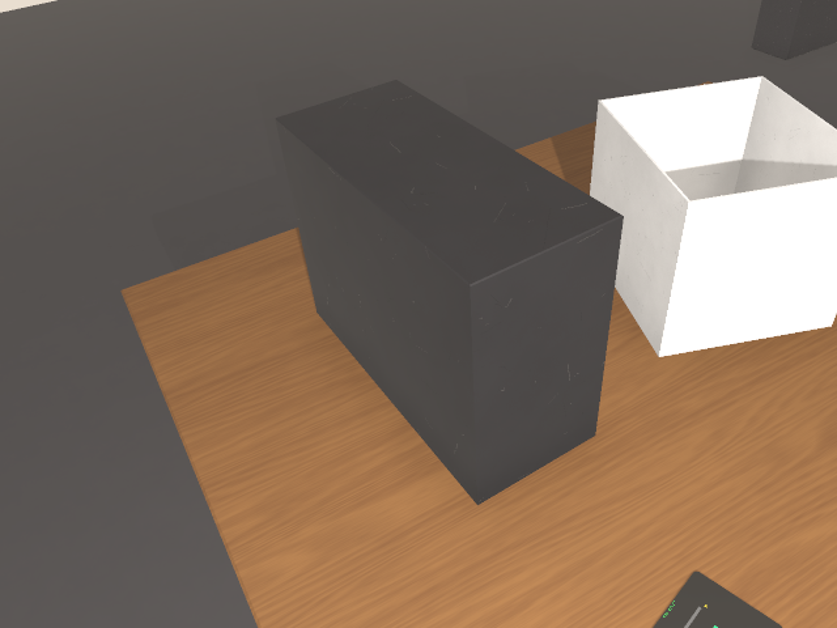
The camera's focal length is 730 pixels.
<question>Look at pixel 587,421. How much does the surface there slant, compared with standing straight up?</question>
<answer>0 deg</answer>
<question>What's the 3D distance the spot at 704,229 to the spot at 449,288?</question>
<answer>0.219 m</answer>
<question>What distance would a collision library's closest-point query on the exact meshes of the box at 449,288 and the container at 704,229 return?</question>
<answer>0.095 m</answer>
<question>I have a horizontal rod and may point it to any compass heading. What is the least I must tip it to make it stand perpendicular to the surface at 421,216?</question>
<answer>90 deg</answer>
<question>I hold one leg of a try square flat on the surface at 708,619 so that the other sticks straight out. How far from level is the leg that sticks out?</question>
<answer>90 deg</answer>
